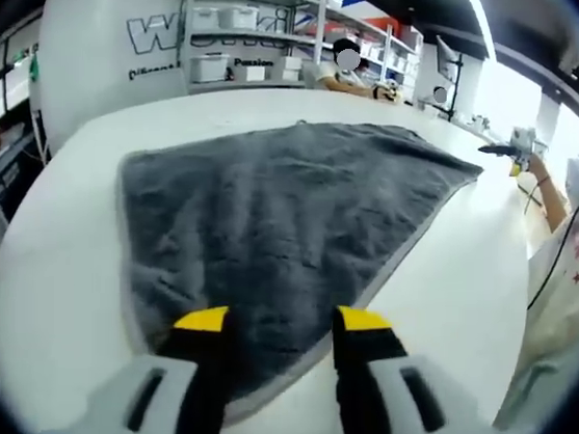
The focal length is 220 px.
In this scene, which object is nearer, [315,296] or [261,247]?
[315,296]

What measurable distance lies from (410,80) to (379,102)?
401.6 centimetres

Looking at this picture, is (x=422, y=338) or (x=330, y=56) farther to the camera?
(x=330, y=56)

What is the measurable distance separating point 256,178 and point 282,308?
0.15 metres

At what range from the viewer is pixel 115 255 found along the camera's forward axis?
5.64 inches

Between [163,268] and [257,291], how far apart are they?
69 millimetres

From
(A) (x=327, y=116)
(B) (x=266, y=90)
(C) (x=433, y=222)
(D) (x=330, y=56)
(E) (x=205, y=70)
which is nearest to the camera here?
(C) (x=433, y=222)

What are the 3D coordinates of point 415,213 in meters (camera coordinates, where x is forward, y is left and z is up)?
(0.218, -0.142, 0.003)

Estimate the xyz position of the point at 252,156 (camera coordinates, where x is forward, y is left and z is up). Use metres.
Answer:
(0.269, 0.048, 0.077)

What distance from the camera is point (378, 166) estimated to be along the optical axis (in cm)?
29.3

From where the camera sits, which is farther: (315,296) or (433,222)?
(433,222)

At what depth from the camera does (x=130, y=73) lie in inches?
60.10

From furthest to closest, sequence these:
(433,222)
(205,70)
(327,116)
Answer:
1. (205,70)
2. (327,116)
3. (433,222)

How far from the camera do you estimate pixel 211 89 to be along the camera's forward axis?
1972mm

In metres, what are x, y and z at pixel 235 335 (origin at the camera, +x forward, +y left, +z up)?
(0.104, 0.029, -0.065)

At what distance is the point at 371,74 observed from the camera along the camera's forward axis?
2983mm

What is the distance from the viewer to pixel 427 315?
0.13 meters

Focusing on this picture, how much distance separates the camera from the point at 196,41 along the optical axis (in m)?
1.77

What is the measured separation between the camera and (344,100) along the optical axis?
35.70 inches

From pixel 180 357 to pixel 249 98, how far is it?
2.744 feet

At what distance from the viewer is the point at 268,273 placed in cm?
13.8

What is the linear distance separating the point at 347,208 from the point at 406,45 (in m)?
5.29

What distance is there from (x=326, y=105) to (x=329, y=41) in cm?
290.1
